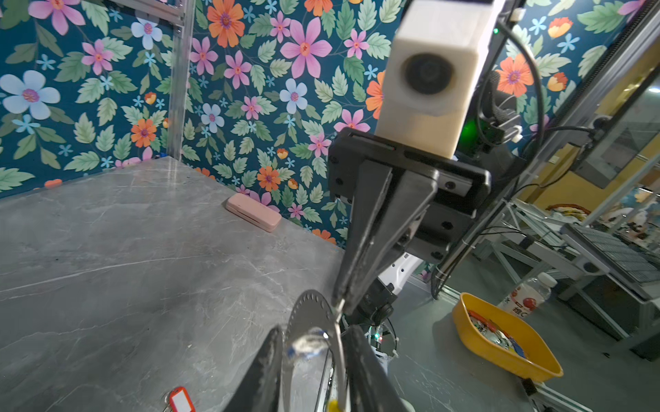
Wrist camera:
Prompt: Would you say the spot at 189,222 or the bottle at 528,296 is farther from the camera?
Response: The bottle at 528,296.

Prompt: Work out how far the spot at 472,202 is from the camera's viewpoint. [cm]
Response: 14.4 centimetres.

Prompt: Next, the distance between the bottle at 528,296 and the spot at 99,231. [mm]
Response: 1147 millimetres.

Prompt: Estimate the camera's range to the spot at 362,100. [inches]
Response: 25.3 inches.

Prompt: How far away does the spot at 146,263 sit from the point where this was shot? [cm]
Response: 46.9 centimetres.

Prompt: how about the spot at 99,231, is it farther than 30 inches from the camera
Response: No.

